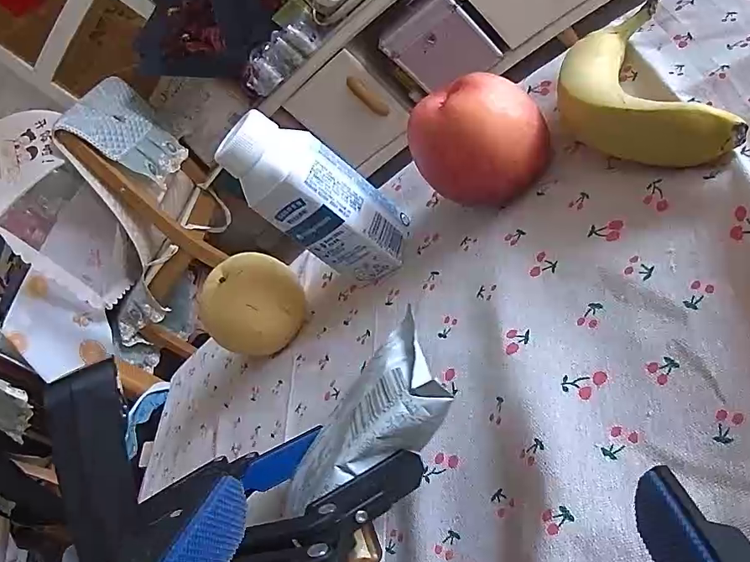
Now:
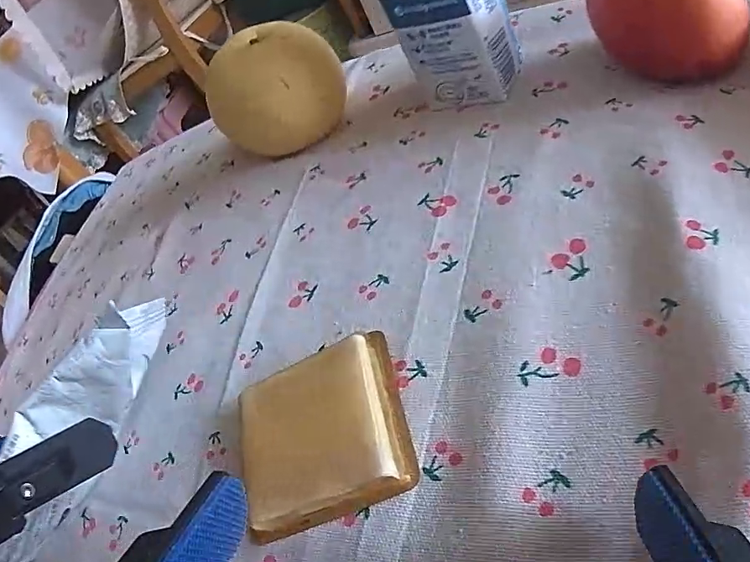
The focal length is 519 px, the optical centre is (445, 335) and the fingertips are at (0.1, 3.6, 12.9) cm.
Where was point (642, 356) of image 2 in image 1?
[489, 442]
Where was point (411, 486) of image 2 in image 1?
[379, 560]
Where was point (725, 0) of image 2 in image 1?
[508, 124]
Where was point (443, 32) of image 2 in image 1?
[334, 240]
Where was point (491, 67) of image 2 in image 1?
[379, 248]
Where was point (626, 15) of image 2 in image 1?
[445, 174]
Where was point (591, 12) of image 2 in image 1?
[425, 176]
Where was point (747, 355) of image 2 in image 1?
[543, 423]
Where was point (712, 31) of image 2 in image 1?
[506, 155]
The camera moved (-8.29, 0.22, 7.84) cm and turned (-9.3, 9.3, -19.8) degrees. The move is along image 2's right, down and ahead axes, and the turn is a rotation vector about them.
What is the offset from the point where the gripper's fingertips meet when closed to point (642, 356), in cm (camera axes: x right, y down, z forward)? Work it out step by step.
Match in image 1: (489, 442)
Lens distortion: small
Without the rotation = (489, 442) rotated by (9.3, -9.3, 19.8) degrees = (382, 352)
Shift in x = 382 - 642 = -260 px
Pixels from centre = 382 - 445 = -63 px
Depth = (focal length * move right - pixels from centre * move ahead) / shift = (519 * (-8.29) - (-63) * 7.84) / (-260) = (-4302.51 - (-493.92)) / (-260) = -3808.59 / (-260) = 14.6 cm
Right of the camera: about 5.9 cm
Down from the camera: about 0.7 cm
Offset = (right, down, depth) - fingertips = (5.9, 0.7, 14.6) - (0.1, 3.6, 12.9) = (5.8, -2.9, 1.7) cm
Between the fingers? no
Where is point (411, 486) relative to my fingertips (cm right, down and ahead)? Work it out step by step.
Match in image 1: (379, 560)
Lens distortion: too large to triangulate
Depth: about 14.5 cm
Right of the camera: about -1.0 cm
Down from the camera: about 4.4 cm
Offset = (right, down, depth) - fingertips = (-1.0, 4.4, 14.5) - (0.1, 3.6, 12.9) = (-1.1, 0.8, 1.6) cm
Between the fingers? maybe
